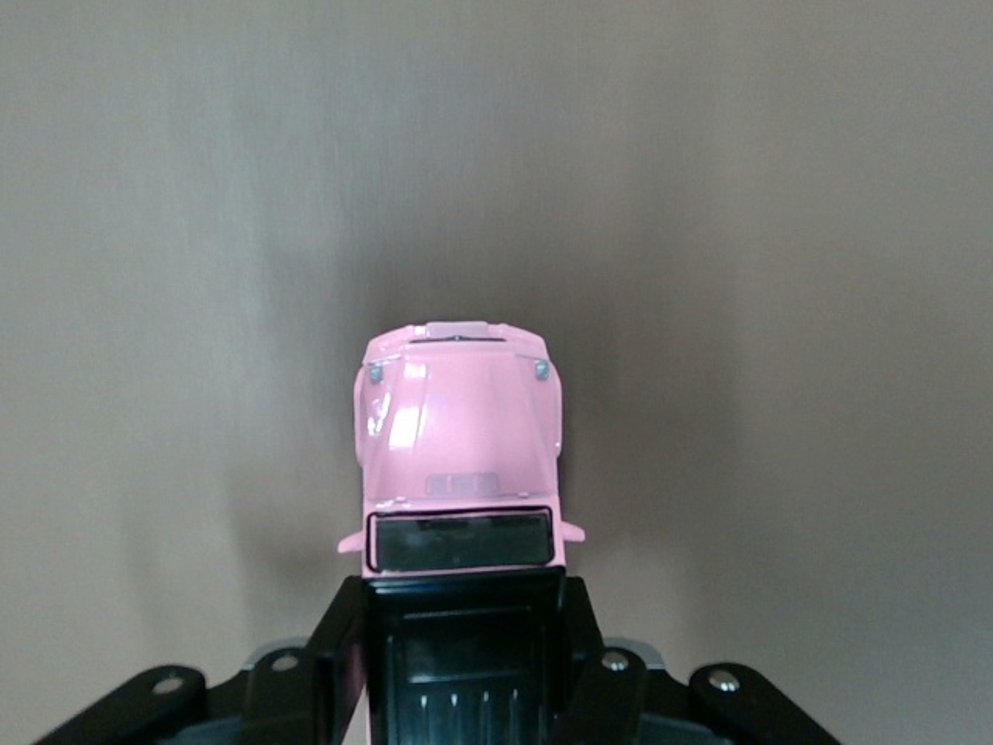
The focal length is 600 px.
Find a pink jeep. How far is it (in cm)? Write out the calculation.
Position in the image: (456, 399)
Edge pixels: (450, 324), (462, 572)
Size in the image = √((462 − 450)² + (572 − 324)²) = 248 px
Actual size ≈ 5.6 cm
Distance = focal length × actual size ÷ size in the image = 600 × 5.6 ÷ 248 = 13.5 cm
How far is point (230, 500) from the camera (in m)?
0.162
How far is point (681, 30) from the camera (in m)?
0.164
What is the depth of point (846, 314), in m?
0.179
